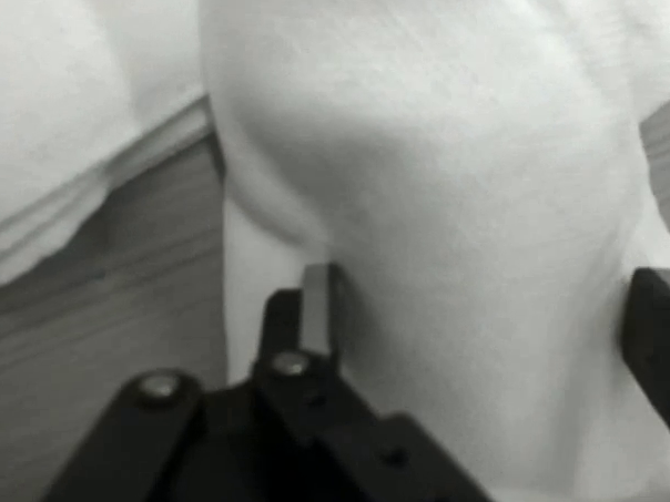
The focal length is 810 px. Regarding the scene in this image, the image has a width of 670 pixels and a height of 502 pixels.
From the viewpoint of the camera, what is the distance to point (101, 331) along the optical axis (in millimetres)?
168

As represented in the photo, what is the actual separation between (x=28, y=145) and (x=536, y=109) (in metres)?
0.09

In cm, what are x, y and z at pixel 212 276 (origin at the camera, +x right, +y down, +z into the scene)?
(-2.6, 0.5, 17.3)

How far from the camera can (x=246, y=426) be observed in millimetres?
116

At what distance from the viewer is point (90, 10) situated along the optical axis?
136 mm

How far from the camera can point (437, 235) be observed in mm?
144

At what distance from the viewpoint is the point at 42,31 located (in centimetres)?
13.4

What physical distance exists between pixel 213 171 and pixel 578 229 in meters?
0.07

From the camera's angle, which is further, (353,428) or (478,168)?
(478,168)

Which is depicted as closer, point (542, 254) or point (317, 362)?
point (317, 362)

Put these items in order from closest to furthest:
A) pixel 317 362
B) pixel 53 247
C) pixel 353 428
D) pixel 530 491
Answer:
pixel 353 428 → pixel 317 362 → pixel 53 247 → pixel 530 491

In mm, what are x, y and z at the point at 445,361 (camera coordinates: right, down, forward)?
(21, 21, 153)

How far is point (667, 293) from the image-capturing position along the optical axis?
5.96 inches

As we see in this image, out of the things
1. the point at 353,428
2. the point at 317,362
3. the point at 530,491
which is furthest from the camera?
the point at 530,491

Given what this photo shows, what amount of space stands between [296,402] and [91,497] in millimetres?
32

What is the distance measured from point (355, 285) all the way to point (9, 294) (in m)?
0.07

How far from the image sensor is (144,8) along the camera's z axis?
14.0 cm

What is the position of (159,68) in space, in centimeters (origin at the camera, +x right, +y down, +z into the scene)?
(-3.1, -3.2, 14.3)

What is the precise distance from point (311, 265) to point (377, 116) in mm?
34

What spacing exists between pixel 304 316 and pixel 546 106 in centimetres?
5.5

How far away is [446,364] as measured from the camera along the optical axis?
0.15 m

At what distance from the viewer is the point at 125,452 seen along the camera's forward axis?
10.1 cm

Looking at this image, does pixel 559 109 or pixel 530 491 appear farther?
pixel 530 491
